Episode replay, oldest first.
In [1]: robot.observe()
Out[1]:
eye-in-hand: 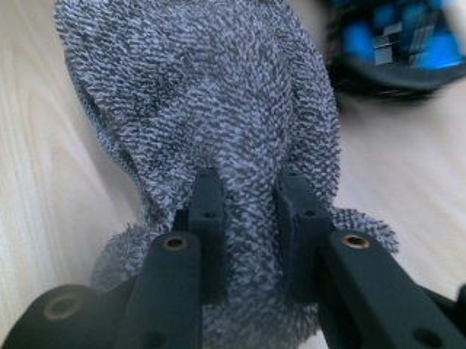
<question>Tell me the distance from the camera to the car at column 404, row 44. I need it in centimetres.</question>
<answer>16.4</answer>
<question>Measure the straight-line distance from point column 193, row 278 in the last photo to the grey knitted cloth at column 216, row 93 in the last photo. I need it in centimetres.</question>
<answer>6.7</answer>
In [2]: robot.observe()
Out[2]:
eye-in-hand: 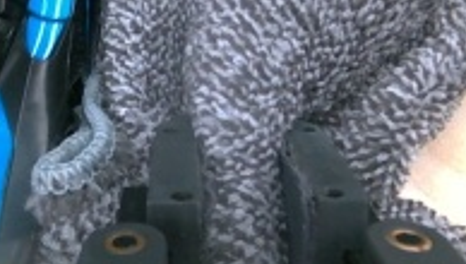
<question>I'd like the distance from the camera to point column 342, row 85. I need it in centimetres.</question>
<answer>8.8</answer>
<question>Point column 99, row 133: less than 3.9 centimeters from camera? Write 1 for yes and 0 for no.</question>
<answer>0</answer>
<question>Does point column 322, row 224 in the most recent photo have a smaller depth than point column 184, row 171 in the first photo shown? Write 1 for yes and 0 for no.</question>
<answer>1</answer>
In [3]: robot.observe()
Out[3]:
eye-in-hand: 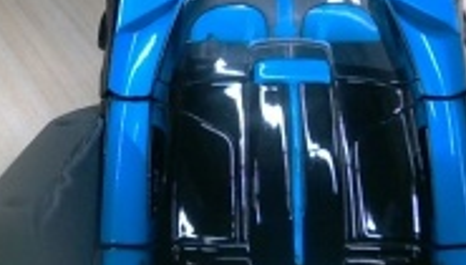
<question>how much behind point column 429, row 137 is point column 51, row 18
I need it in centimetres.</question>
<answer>9.6</answer>
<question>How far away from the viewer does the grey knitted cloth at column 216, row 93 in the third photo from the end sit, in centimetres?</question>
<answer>10.6</answer>
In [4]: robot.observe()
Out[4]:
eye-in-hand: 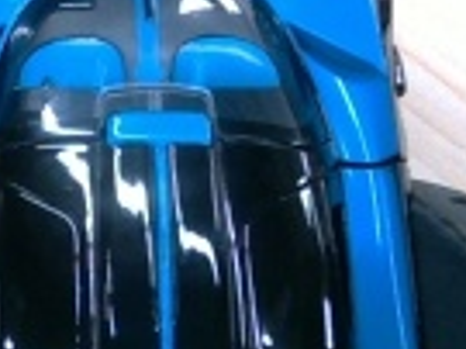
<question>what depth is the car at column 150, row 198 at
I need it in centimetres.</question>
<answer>7.9</answer>
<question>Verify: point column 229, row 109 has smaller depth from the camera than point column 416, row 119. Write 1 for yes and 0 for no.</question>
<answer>1</answer>
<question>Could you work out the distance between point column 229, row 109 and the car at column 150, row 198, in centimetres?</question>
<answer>1.3</answer>
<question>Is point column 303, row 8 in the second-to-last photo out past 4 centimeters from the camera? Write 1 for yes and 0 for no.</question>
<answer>1</answer>
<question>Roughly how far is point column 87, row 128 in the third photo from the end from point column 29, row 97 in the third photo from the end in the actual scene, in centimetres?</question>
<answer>2.1</answer>
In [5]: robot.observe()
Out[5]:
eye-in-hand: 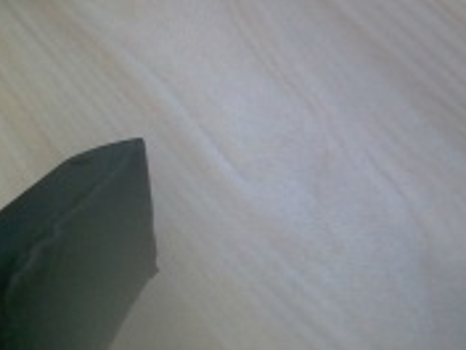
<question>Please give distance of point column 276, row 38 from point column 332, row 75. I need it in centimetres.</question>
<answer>2.3</answer>
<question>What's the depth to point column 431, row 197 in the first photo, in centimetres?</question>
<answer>16.4</answer>
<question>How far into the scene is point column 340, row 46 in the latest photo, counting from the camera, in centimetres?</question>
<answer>17.7</answer>
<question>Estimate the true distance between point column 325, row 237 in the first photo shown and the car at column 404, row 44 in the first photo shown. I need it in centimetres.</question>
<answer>13.9</answer>
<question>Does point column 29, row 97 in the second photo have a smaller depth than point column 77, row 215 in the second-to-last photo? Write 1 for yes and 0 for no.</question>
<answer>0</answer>
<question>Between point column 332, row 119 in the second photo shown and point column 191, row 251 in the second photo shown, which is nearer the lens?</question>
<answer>point column 191, row 251 in the second photo shown</answer>
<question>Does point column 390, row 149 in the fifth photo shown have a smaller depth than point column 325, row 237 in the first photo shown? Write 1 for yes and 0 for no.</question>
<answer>0</answer>
